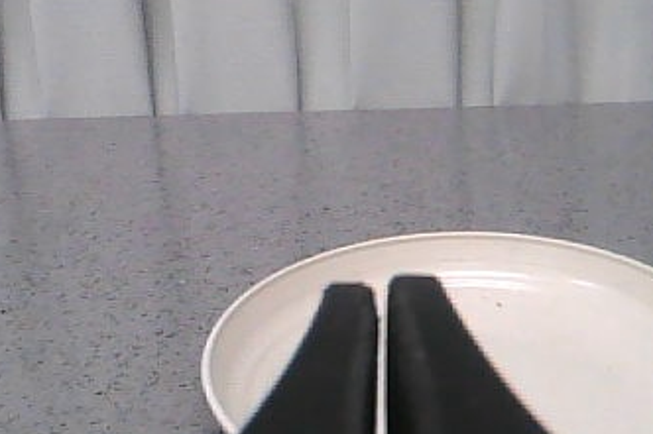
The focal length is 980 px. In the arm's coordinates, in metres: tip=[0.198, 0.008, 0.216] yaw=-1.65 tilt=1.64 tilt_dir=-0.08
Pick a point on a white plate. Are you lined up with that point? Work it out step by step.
White plate: pixel (577, 358)
Spot straight below the gripper: below the image
Offset right in the image ≈ 0.078 m
Offset up in the image ≈ 0.227 m
Image right, in the arm's axes = (cos(yaw), sin(yaw)) = (cos(-1.65), sin(-1.65)) = (-0.079, -0.997)
Image up, in the arm's axes = (-sin(yaw), cos(yaw)) = (0.997, -0.079)
Move = offset right · image right + offset up · image up = 0.078 · (-0.079, -0.997) + 0.227 · (0.997, -0.079) = (0.220, -0.096) m
Target = tip + move = (0.198, 0.008) + (0.220, -0.096) = (0.418, -0.088) m
Distance to move = √(0.220² + (-0.096)²) = 0.240 m
Lined up (within 0.02 m)? 0.240 ≥ 0.02, so no
